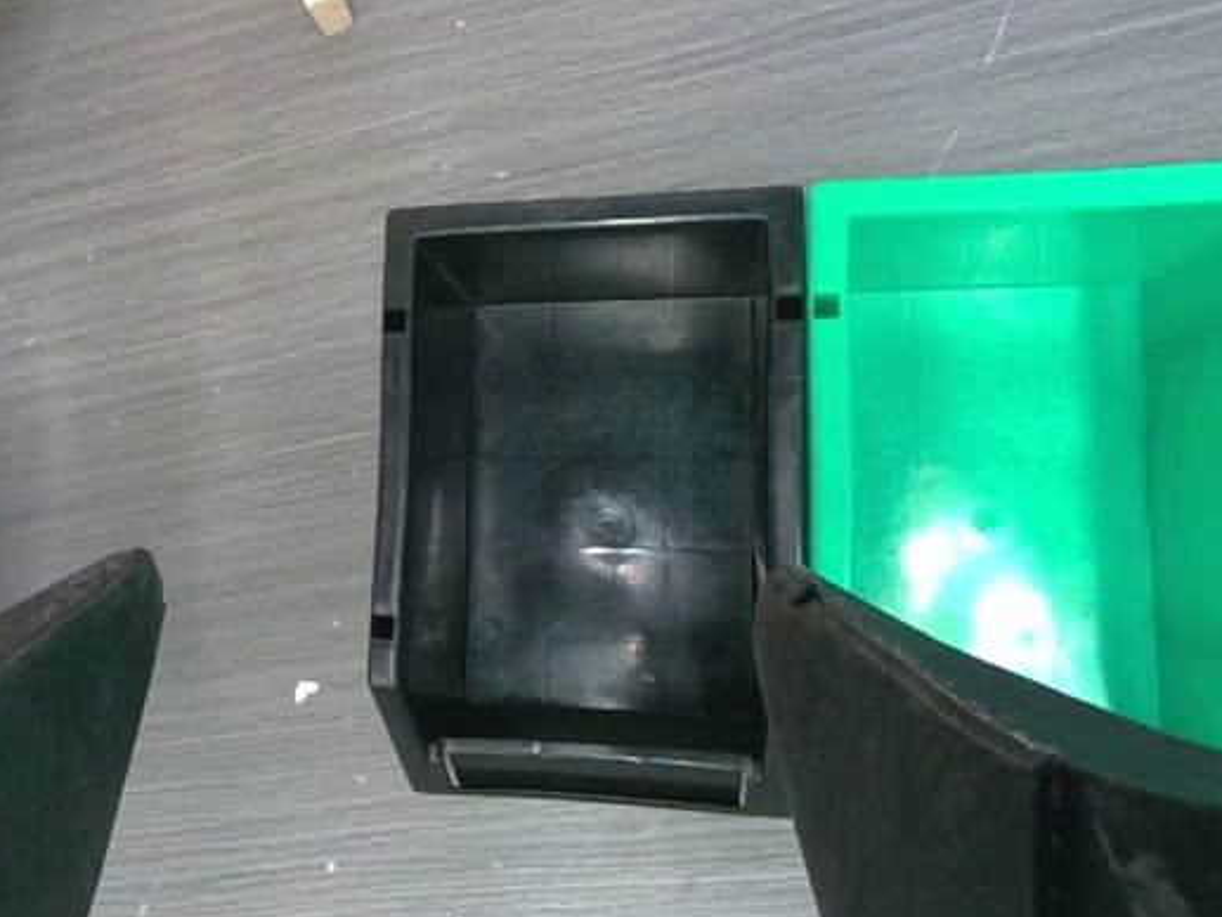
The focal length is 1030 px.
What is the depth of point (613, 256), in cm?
31.7
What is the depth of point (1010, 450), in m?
0.331
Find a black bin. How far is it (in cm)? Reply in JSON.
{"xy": [592, 346], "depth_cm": 36.4}
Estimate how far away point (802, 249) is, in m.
0.276
